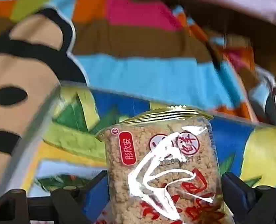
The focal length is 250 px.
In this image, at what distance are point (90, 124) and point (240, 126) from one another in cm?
20.2

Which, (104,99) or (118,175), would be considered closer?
(118,175)

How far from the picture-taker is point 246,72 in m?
0.47

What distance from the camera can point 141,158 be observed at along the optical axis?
0.454ft

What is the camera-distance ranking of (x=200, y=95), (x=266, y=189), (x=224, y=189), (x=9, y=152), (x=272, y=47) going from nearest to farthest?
(x=266, y=189) < (x=224, y=189) < (x=9, y=152) < (x=200, y=95) < (x=272, y=47)

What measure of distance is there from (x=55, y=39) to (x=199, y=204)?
30.1 centimetres

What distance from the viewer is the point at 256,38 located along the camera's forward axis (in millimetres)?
644

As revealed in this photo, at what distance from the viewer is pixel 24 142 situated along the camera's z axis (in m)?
0.23

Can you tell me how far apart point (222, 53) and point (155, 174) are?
42.7 cm

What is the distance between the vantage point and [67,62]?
0.33 meters

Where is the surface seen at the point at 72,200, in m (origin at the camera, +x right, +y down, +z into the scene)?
(-0.027, 0.035, 0.092)

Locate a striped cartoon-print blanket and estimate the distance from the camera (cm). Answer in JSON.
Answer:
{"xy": [132, 46], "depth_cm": 36.7}

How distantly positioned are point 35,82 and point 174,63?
0.681 feet

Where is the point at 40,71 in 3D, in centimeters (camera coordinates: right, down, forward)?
(-13.2, -5.3, 30.7)

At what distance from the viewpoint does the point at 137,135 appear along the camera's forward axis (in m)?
0.15

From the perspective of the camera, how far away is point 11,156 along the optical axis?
0.21 meters

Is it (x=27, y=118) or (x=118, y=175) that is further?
(x=27, y=118)

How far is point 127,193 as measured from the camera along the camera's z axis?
0.13 meters
